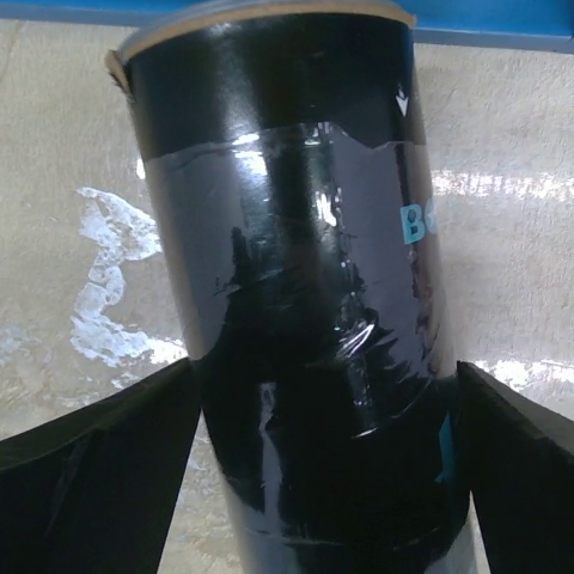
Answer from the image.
the black tube located at (278, 118) left/right from fingers: 0.005 meters to the left.
